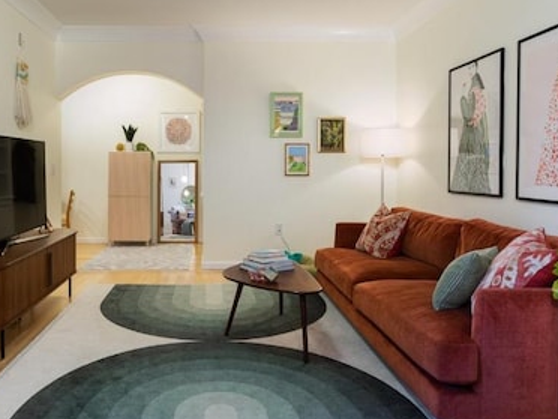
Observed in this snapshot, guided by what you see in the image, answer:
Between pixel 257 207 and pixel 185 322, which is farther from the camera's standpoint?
pixel 257 207

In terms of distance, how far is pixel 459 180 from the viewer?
13.5 feet

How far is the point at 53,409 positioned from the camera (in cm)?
226

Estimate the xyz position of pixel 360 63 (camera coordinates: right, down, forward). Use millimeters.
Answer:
(914, -1682, 5368)

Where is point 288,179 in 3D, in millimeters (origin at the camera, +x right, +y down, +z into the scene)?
(87, -354, 5350)

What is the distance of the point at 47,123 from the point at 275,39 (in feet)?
8.95

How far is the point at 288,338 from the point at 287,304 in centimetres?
80

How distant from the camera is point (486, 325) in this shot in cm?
224

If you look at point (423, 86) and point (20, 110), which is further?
point (423, 86)

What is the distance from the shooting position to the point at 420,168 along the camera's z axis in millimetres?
4908

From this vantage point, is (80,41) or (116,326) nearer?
(116,326)

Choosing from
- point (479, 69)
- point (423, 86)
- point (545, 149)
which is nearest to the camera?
point (545, 149)

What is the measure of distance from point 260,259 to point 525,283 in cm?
163

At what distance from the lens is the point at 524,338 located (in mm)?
2263

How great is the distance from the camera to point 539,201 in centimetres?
316

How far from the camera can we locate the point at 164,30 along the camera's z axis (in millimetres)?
4997

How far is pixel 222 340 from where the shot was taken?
330 centimetres

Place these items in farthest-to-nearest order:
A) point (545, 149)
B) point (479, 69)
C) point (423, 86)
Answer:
point (423, 86), point (479, 69), point (545, 149)

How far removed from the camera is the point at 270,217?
5355mm

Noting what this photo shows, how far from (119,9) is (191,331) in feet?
10.2

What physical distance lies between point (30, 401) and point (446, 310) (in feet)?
7.25

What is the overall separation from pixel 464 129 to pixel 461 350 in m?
2.32

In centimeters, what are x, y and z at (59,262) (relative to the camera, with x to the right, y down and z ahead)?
(-183, 44, 369)
